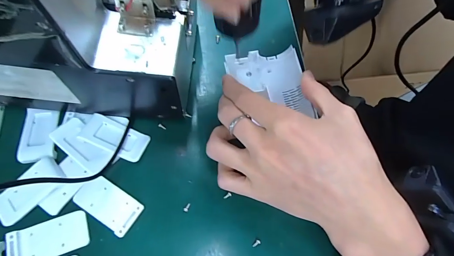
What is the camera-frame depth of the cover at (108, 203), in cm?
21.1
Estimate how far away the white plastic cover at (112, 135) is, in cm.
22.7
